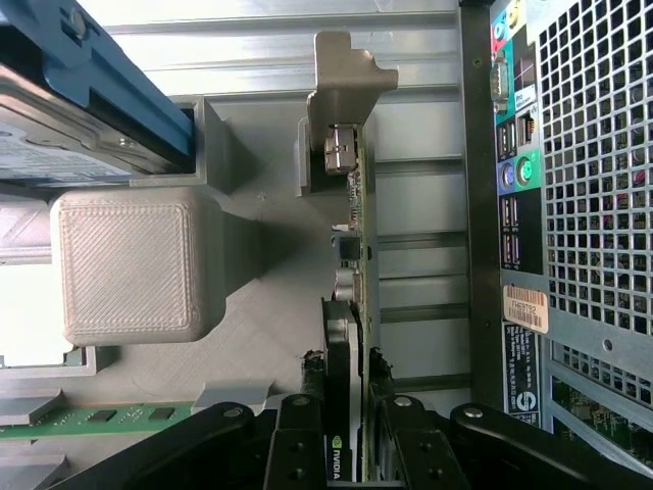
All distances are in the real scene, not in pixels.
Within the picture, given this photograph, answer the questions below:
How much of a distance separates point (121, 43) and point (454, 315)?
0.23 meters

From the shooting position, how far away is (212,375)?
0.699 ft

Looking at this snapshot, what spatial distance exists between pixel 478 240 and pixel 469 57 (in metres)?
0.09

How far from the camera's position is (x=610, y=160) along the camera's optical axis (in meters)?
0.13

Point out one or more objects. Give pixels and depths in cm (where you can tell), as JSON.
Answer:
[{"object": "blue carrier", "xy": [112, 71], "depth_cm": 10.4}, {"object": "mesh grille", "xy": [602, 152]}, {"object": "gpu", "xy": [358, 204]}, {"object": "grey plastic holder", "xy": [138, 267], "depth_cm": 7.1}, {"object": "computer case", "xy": [514, 185], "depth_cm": 18.6}, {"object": "hard drive", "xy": [60, 134], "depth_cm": 11.2}]

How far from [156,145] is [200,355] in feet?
0.39

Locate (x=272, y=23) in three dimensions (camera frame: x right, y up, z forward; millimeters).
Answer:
(-28, 121, 214)

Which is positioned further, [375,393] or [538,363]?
[538,363]

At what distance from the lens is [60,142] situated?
0.394 feet

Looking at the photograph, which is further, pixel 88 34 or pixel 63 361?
pixel 63 361

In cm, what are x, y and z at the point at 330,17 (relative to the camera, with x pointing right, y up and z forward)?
(0.2, 12.5, 21.5)

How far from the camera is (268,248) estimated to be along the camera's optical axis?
21.3cm

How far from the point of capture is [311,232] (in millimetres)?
214

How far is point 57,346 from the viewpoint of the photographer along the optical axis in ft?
0.64

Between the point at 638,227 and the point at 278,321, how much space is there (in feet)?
0.52

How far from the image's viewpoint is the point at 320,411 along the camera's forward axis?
0.332 ft

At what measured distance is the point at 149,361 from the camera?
211mm

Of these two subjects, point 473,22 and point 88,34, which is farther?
point 473,22
